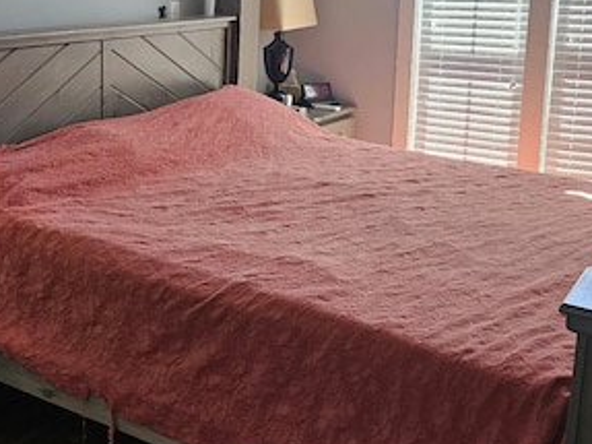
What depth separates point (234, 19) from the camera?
152 inches

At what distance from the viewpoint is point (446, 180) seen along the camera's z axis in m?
3.16

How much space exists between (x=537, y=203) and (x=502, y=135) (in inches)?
54.4

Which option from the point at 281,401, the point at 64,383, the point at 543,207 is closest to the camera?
the point at 281,401

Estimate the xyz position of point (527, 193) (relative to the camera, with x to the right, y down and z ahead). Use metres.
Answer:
(0.81, -0.11, 3.06)

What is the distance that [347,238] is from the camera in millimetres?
2448

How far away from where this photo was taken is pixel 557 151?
4124mm

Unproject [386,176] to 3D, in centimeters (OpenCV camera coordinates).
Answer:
(33, -17, 316)

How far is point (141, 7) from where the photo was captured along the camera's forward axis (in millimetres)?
3624

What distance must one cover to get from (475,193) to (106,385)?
1476 millimetres

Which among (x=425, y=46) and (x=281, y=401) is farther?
(x=425, y=46)

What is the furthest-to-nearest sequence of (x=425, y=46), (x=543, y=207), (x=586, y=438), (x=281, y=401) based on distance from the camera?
(x=425, y=46), (x=543, y=207), (x=281, y=401), (x=586, y=438)

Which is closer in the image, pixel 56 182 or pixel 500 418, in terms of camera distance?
pixel 500 418

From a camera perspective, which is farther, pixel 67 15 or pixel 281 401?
pixel 67 15

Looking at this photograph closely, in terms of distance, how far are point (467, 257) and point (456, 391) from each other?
0.68m

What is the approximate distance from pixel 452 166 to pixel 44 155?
158 cm

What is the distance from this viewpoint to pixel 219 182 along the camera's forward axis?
116 inches

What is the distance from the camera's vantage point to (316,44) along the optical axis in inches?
182

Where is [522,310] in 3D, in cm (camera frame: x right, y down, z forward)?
(51, 19, 197)

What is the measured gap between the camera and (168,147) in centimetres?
307

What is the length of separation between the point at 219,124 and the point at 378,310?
1.61m

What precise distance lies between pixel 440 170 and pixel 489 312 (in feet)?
4.64

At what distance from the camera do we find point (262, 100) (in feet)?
12.1
